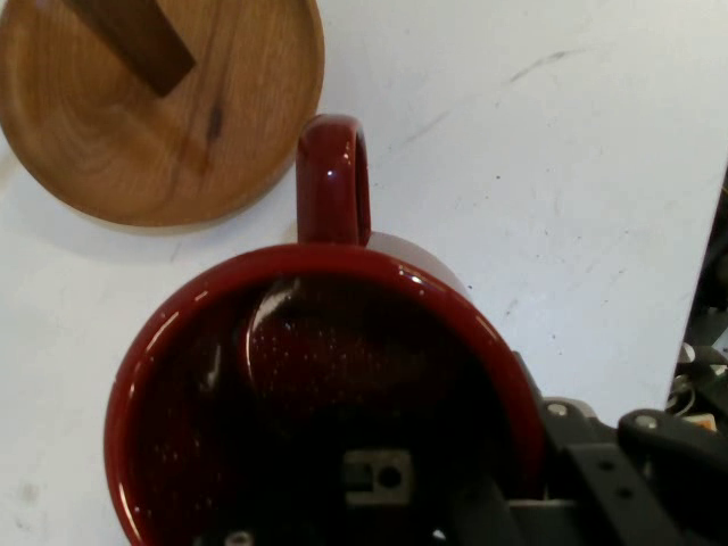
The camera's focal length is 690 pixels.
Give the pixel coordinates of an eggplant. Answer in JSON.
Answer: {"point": null}
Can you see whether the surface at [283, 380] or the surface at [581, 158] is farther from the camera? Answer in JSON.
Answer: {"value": "surface at [581, 158]"}
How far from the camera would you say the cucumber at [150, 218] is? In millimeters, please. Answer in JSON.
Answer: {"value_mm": null}
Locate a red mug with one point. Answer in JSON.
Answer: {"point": [331, 375]}
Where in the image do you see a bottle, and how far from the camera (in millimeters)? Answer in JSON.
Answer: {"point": null, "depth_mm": null}
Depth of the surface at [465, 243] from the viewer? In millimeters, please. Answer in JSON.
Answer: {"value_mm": 312}
